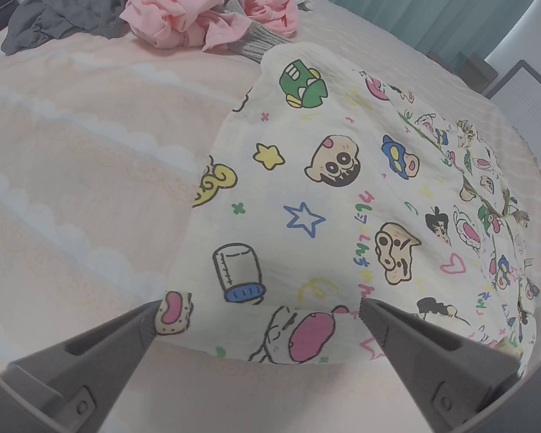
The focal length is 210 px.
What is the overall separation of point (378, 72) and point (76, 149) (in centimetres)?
45.7

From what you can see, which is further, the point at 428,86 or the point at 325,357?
the point at 428,86

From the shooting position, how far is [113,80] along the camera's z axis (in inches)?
5.17

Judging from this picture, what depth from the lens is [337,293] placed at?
114 millimetres

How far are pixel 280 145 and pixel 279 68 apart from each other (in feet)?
0.249

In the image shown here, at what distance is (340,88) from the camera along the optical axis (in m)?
0.168

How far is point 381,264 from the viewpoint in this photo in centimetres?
13.2

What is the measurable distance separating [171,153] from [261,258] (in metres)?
0.089

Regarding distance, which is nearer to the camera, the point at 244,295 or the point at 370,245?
the point at 244,295

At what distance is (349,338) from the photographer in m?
0.103

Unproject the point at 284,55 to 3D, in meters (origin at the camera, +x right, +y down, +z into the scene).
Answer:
(0.013, -0.141, 0.149)

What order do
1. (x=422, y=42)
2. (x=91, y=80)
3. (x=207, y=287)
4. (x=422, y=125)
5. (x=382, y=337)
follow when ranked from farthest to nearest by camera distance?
(x=422, y=42) > (x=422, y=125) > (x=91, y=80) > (x=207, y=287) > (x=382, y=337)

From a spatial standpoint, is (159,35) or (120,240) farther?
(159,35)

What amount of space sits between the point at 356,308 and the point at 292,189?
0.085 meters

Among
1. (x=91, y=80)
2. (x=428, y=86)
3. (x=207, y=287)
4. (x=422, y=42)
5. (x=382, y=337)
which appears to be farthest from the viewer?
(x=422, y=42)

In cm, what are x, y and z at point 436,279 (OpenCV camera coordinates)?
(13.7, 5.4, 14.0)

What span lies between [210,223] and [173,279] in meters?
0.035

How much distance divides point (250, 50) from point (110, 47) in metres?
0.167

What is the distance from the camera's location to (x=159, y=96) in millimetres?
139

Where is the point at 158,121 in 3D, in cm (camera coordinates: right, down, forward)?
(-8.2, -6.9, 12.9)

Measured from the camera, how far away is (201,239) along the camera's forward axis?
104mm

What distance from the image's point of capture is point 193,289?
0.094 metres

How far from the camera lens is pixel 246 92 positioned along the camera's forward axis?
16.9 cm
